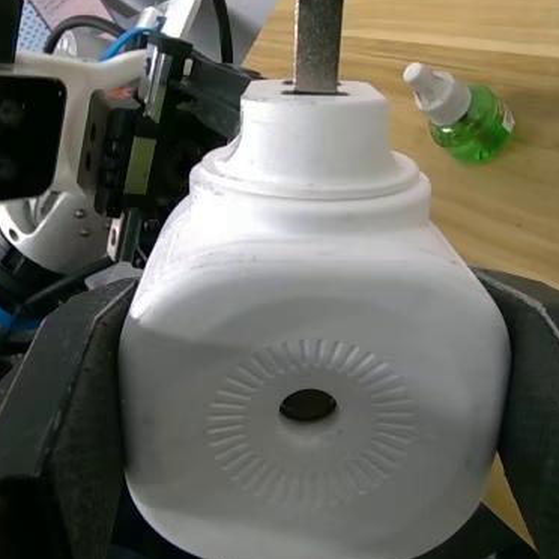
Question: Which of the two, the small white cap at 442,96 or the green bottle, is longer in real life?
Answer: the green bottle

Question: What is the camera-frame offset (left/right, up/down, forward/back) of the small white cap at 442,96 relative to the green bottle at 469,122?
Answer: left: 2.0 cm, then up: 1.3 cm, then back: 1.1 cm

